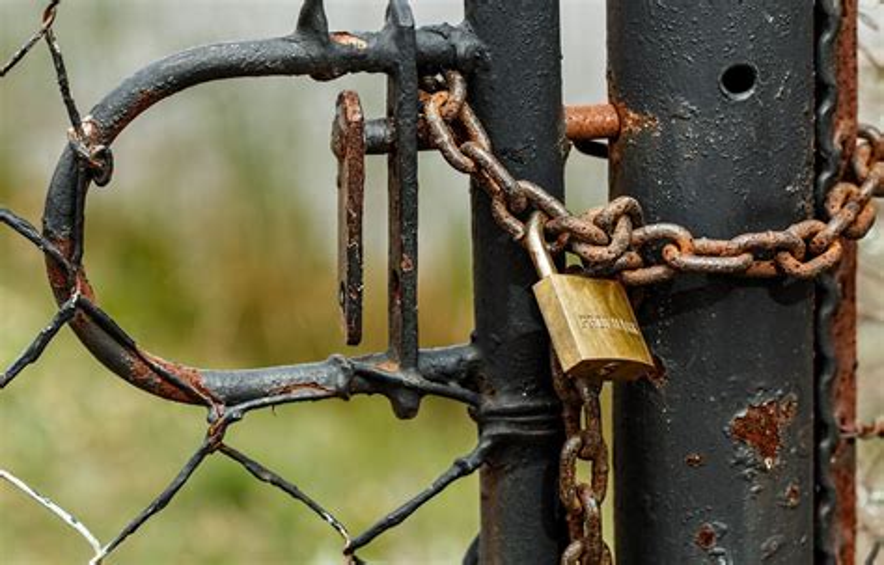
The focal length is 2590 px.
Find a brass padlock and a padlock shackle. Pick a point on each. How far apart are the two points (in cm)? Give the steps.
Brass padlock: at (586, 317), depth ≈ 111.6 cm
Padlock shackle: at (538, 245), depth ≈ 111.8 cm
Difference across the image ≈ 3.8 cm
Depth difference = 111.8 - 111.6 = 0.2 cm
Distance = sqrt(difference across the image^2 + depth difference^2) = sqrt(3.8^2 + 0.2^2) = 3.8 cm
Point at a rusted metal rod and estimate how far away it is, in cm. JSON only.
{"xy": [573, 127], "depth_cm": 116.8}
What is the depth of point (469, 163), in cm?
111.0
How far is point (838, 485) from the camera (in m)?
1.254
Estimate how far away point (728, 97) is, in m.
1.151
